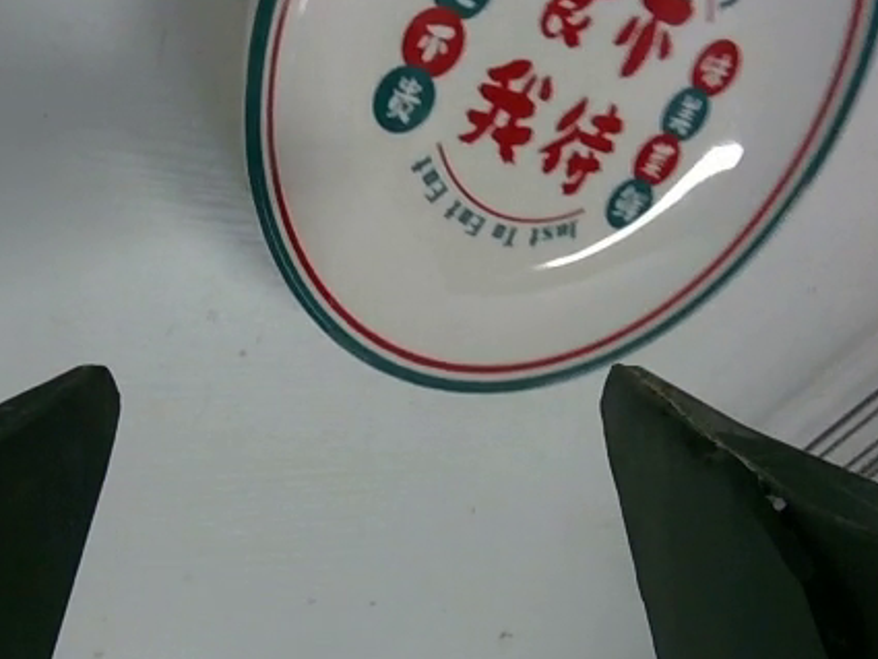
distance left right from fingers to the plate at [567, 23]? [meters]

Right by 0.056m

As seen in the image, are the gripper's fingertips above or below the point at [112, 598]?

Above

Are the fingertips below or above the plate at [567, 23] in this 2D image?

Below

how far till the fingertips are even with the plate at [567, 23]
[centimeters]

About 11.5cm

